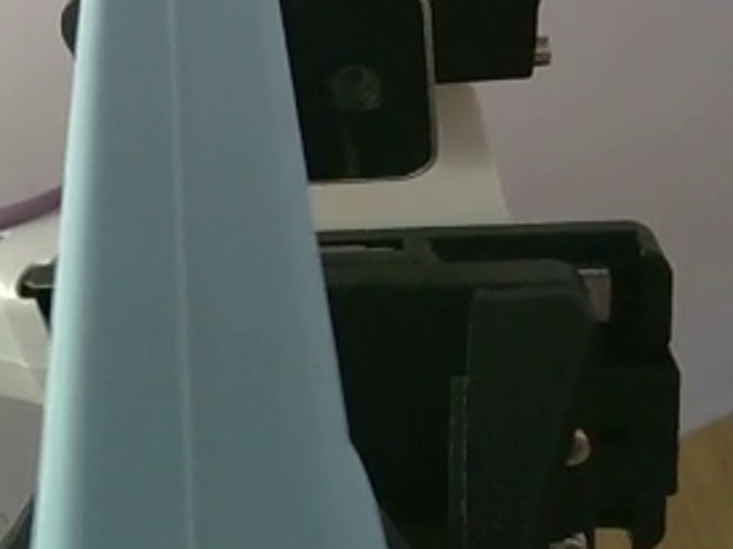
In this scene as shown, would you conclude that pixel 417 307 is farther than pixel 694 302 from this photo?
No

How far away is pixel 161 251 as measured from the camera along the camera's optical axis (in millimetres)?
80

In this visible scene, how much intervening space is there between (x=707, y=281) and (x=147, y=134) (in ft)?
2.287

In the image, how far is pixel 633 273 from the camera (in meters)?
0.199

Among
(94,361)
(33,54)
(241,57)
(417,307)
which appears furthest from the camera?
(33,54)

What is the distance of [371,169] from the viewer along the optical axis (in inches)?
6.92

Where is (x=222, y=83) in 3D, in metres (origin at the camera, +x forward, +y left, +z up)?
(0.095, 0.013, 0.018)

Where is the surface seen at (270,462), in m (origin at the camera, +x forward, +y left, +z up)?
(0.068, 0.006, -0.012)

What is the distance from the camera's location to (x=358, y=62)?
15.8 centimetres

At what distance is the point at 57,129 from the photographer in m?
0.708

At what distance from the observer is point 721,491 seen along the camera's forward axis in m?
0.674

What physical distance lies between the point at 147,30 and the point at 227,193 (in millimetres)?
24

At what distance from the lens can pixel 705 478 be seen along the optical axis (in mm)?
689

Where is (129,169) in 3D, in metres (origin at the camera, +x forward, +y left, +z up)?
(0.086, 0.020, 0.009)

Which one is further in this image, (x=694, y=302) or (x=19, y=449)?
(x=19, y=449)

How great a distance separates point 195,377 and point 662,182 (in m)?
0.673

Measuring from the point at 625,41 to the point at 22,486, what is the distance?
1.916 feet

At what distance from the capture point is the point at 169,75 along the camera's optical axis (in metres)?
0.094

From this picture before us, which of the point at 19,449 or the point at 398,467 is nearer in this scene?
the point at 398,467

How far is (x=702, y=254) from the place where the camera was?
0.734 meters

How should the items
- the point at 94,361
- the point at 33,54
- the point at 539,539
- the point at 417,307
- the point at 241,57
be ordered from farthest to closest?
the point at 33,54
the point at 417,307
the point at 539,539
the point at 241,57
the point at 94,361

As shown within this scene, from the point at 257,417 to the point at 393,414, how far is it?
0.123 meters
